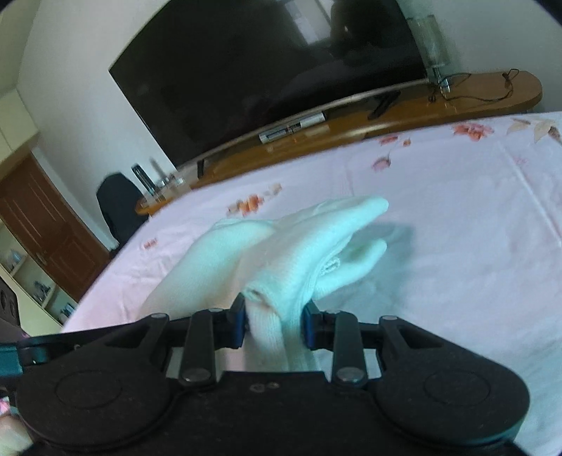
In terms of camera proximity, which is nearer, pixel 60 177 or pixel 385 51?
pixel 385 51

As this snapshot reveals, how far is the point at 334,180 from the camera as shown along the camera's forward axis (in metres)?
0.378

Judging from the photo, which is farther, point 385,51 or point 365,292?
point 385,51

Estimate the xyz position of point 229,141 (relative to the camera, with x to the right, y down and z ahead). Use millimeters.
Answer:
(-185, -407, 1043)

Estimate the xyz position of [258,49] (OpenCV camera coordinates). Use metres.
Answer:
(-0.051, -0.635, 0.718)

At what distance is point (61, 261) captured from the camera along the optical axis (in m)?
2.302

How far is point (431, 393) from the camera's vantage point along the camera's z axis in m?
0.044

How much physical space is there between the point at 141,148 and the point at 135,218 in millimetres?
584

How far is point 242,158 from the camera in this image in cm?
101.4

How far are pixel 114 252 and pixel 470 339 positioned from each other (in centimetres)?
248.8

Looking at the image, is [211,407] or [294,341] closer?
[211,407]

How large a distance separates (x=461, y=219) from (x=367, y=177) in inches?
6.28

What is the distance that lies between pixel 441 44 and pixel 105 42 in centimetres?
173.2

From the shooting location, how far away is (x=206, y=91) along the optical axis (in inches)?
35.04

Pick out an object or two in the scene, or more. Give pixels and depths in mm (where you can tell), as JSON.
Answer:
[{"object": "dark chair", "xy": [119, 207], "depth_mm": 1880}, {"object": "large dark TV", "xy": [267, 70], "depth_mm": 771}, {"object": "curved wooden shelf", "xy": [386, 119], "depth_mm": 647}, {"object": "brown door", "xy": [46, 225]}, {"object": "sheet", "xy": [457, 228], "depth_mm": 202}]

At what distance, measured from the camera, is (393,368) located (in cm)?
5.6

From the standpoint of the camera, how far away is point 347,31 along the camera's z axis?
0.587 metres

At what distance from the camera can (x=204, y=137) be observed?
1064 millimetres
